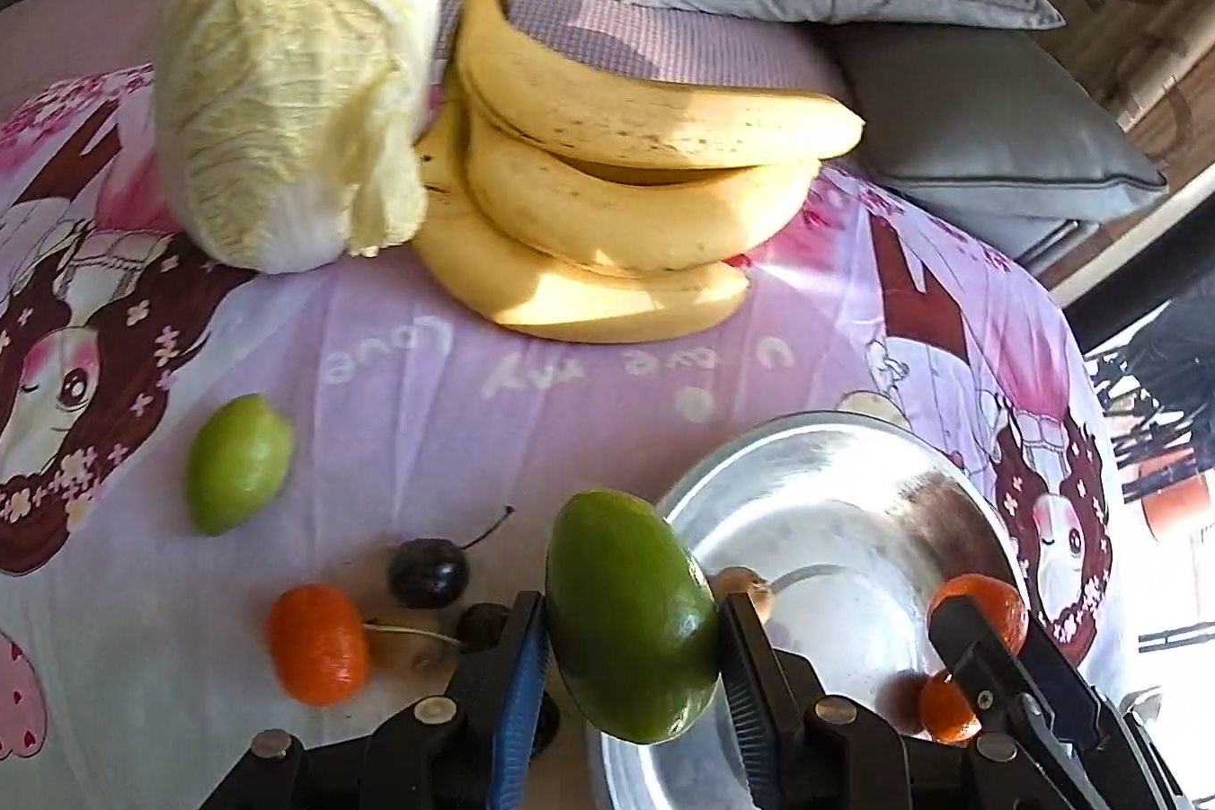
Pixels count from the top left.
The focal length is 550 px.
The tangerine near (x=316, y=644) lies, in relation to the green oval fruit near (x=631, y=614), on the left side of it in the image.
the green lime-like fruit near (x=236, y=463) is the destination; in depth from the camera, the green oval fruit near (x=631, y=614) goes farther
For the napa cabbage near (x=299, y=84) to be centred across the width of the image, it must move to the right.
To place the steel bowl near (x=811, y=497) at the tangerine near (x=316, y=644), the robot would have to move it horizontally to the left in the image.
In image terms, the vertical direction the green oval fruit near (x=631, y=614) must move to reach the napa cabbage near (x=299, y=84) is up.
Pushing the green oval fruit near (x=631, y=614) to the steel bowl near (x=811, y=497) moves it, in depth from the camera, farther
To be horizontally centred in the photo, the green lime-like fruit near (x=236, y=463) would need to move right.
